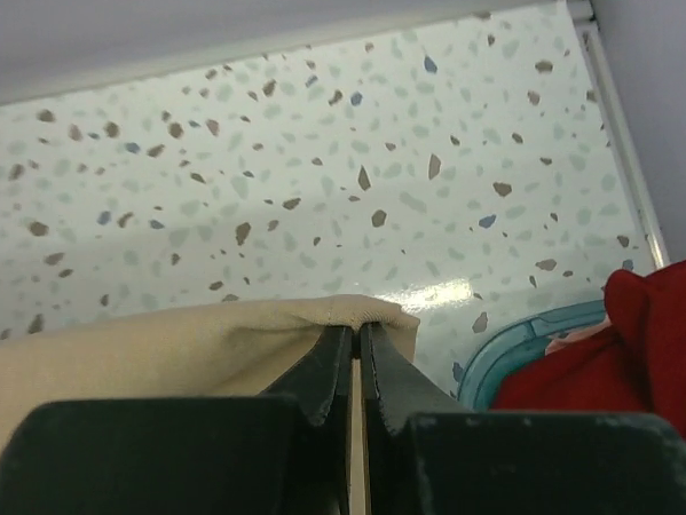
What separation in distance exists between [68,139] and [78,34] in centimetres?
10.7

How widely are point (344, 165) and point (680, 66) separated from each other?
1.125 feet

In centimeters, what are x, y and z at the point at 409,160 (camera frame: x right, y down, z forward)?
(7.0, -10.1, 47.3)

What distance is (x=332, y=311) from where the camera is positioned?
13.5 cm

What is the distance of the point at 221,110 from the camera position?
1.630 feet

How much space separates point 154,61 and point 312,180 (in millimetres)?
230

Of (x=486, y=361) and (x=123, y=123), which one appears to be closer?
(x=486, y=361)

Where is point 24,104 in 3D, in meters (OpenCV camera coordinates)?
(-0.353, -0.169, 0.513)

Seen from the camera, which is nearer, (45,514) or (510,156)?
(45,514)

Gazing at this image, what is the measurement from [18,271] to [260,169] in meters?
0.27

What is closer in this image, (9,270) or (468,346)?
(468,346)

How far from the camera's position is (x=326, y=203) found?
46.9 centimetres

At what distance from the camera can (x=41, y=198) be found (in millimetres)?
489

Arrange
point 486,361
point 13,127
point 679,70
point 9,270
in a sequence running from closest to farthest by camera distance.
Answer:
1. point 486,361
2. point 679,70
3. point 9,270
4. point 13,127

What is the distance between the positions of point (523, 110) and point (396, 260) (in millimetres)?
214

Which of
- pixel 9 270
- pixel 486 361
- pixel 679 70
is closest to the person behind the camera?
pixel 486 361

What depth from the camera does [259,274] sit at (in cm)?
45.9

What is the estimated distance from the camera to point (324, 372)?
92 millimetres

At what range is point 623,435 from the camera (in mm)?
31

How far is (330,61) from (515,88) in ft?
0.67

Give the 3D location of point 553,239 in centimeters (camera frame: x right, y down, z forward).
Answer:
(21.4, -1.8, 44.7)

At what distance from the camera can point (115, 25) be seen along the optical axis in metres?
0.48

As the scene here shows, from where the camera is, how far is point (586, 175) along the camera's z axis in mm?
458
